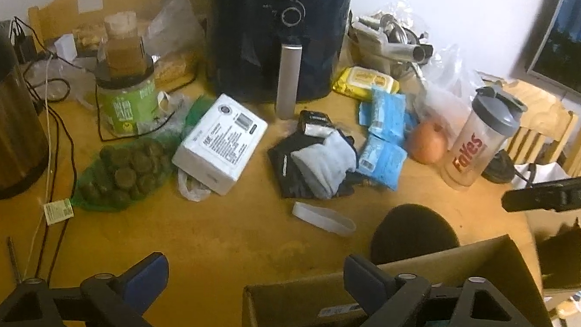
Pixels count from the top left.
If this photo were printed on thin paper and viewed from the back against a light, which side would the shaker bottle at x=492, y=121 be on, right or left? Left
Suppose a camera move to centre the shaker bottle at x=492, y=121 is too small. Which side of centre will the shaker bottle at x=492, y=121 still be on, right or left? Right
